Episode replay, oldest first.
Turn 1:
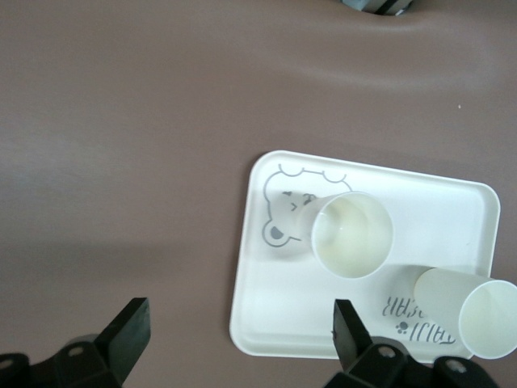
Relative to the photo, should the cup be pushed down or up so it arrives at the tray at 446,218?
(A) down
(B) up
B
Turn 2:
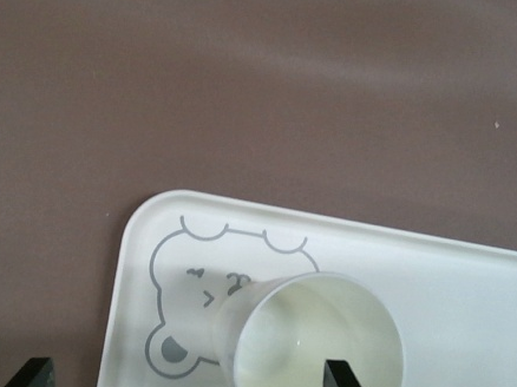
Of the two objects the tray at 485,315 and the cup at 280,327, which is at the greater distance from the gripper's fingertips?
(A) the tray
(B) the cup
A
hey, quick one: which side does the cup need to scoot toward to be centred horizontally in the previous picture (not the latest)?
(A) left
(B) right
A
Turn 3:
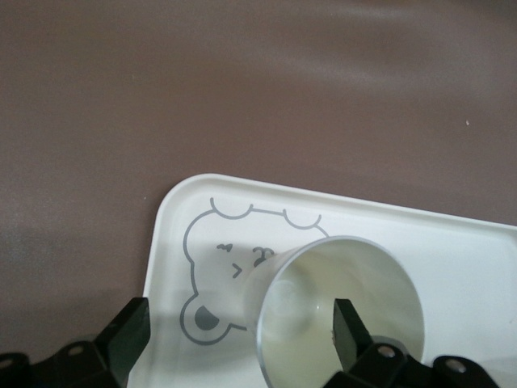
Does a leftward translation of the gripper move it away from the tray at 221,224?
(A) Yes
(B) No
B
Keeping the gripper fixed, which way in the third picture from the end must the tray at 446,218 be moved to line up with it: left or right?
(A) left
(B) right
A
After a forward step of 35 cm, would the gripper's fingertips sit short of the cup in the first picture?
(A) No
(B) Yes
A
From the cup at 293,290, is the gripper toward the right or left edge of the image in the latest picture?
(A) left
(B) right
A
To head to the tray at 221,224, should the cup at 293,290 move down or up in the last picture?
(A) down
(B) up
B
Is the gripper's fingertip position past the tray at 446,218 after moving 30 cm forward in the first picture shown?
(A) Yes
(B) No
A
